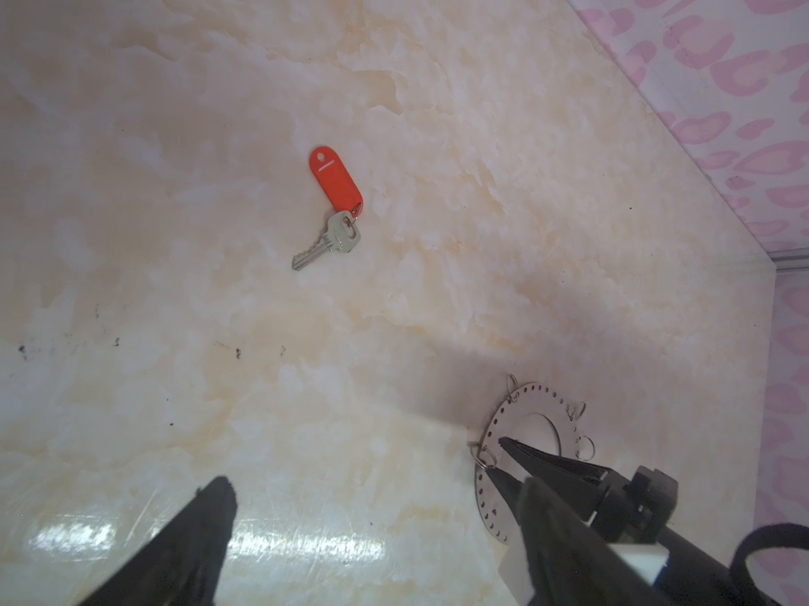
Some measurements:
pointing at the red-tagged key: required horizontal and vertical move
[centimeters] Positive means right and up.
(-2.8, 6.2)
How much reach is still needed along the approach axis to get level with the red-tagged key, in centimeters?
18.1
